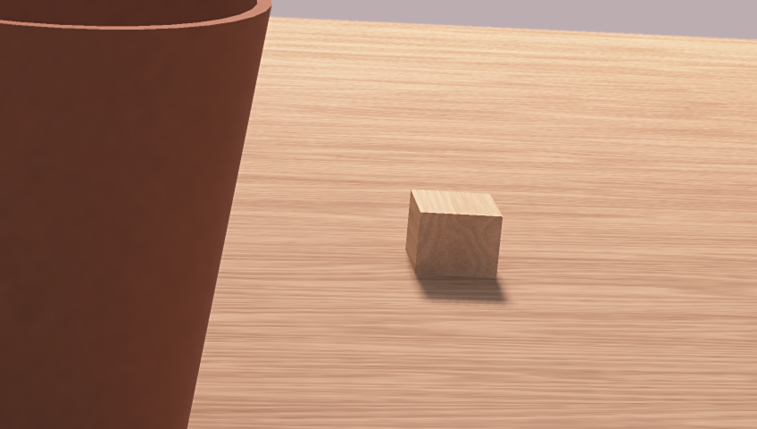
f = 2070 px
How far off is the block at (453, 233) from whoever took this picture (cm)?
Its depth is about 61.5 cm.
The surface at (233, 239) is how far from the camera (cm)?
Somewhere near 63.7 cm.
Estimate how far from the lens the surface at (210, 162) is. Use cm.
41.8 cm, roughly.
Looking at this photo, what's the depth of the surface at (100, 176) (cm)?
The depth is 40.1 cm.
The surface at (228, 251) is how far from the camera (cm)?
The depth is 62.4 cm.
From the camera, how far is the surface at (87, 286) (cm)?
I'd say 41.0 cm.
